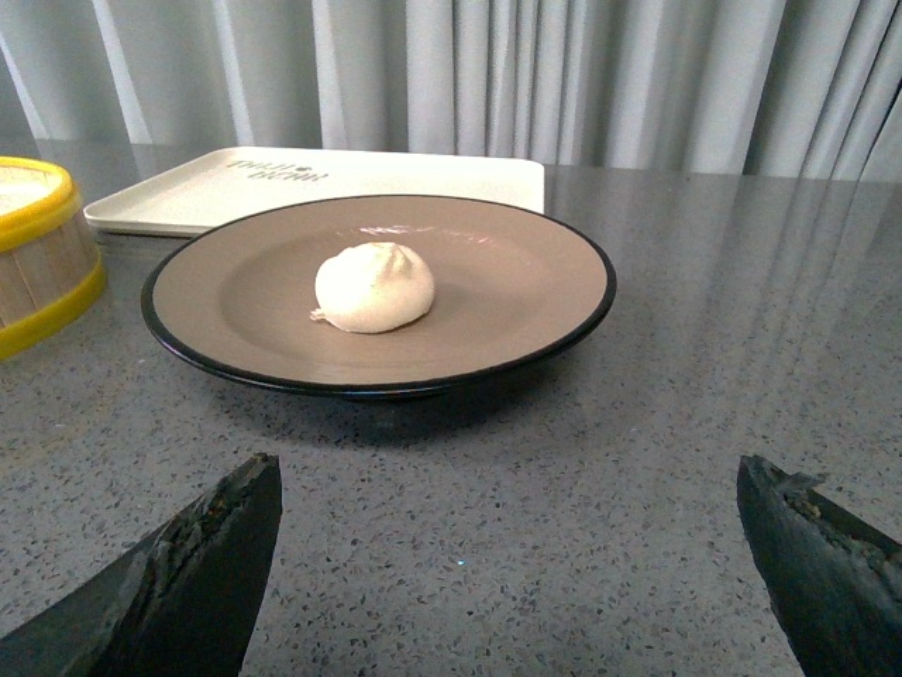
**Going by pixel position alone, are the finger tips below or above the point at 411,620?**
The finger tips appear above the point at 411,620 in the image.

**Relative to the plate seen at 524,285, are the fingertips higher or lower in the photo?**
The fingertips are lower in the photo.

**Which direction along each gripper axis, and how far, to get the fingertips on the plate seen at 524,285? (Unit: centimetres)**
Shift 3.1 centimetres to the right, 5.4 centimetres down and 20.2 centimetres forward.

